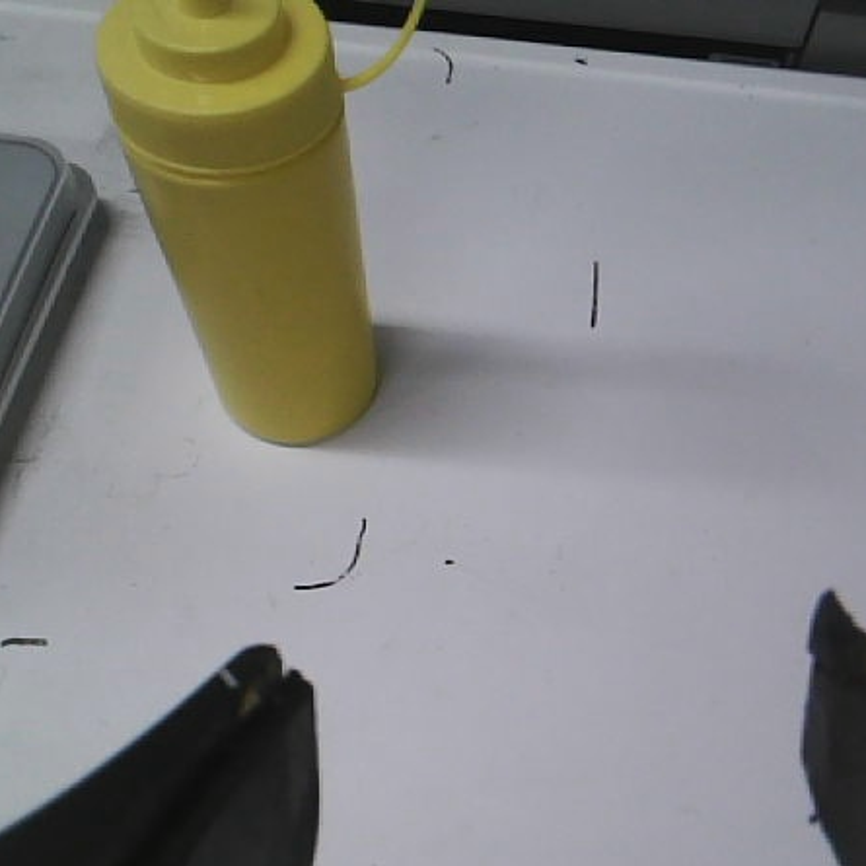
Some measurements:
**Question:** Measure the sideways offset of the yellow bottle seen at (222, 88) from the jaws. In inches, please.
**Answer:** left by 3.3 inches

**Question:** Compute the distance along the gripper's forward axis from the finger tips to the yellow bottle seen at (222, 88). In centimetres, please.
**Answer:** 16.2 centimetres

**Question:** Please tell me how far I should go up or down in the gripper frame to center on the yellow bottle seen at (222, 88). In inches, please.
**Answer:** up by 2.7 inches

